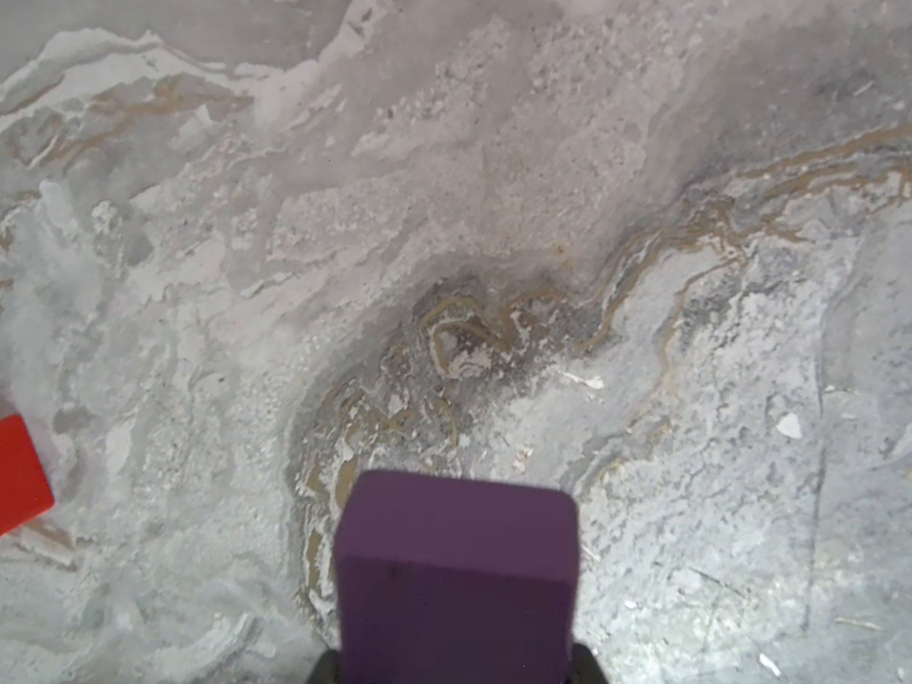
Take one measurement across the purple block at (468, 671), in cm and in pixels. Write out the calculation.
True size ≈ 2.9 cm
Opposite edges: (341, 657), (565, 682)
Size in the image = √((565 − 341)² + (682 − 657)²) = 225 px
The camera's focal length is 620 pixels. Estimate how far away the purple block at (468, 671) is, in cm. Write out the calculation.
Distance from the camera = focal length × true size ÷ size in the image = 620 × 2.9 ÷ 225 = 8.0 cm
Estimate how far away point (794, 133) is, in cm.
14.1
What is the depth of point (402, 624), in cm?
7.8
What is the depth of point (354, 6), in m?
0.156
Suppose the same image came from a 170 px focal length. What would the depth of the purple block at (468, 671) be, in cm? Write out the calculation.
Distance from the camera = focal length × true size ÷ size in the image = 170 × 2.9 ÷ 225 = 2.2 cm
